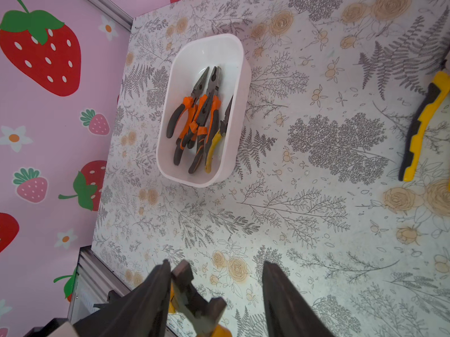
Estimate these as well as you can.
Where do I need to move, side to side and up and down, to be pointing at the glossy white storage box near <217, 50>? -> Right by 0.2 cm, up by 11.1 cm
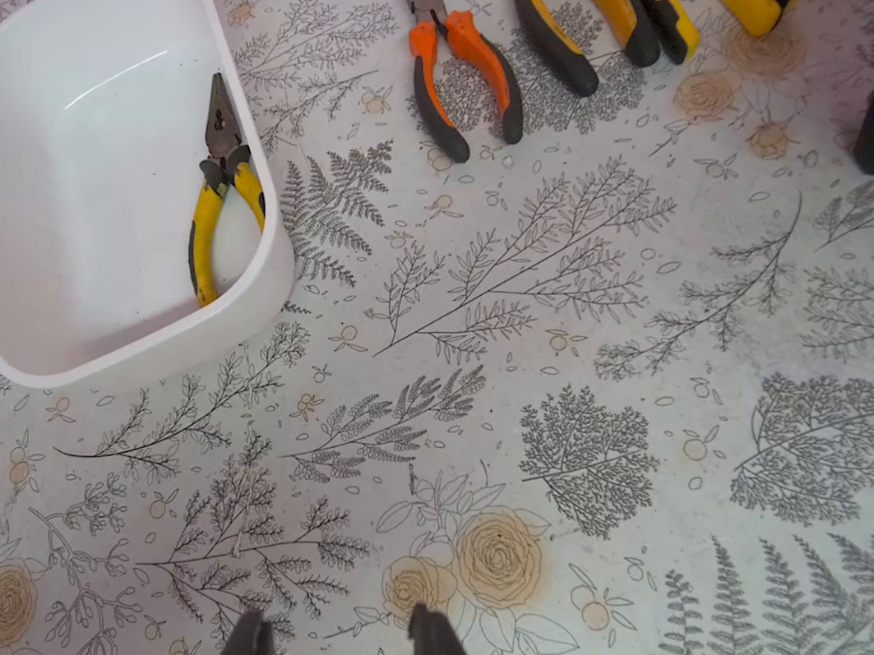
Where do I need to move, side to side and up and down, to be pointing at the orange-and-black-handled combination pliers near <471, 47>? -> Right by 6.3 cm, up by 7.5 cm
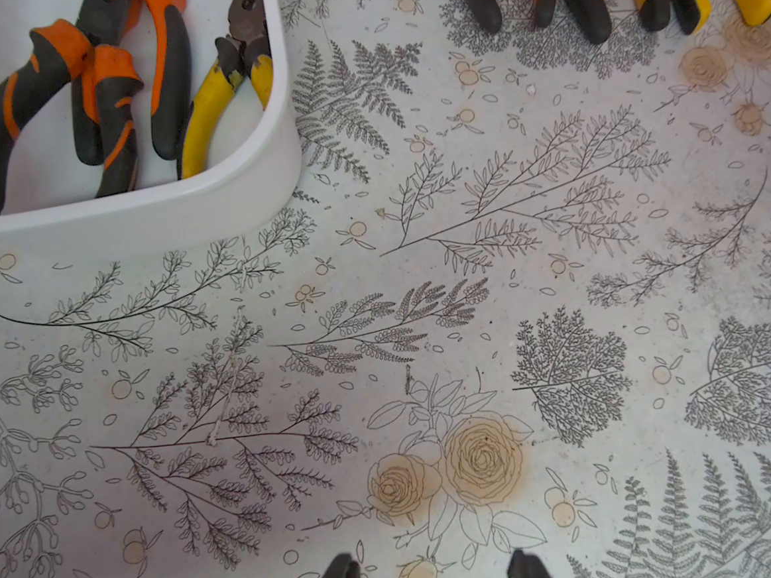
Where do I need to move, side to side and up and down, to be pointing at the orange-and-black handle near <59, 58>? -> Left by 18.0 cm, up by 9.6 cm
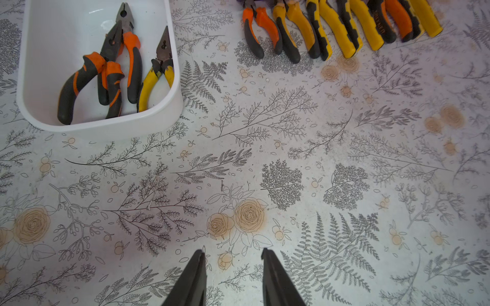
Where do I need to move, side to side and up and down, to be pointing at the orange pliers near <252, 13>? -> Right by 2.1 cm, up by 15.7 cm
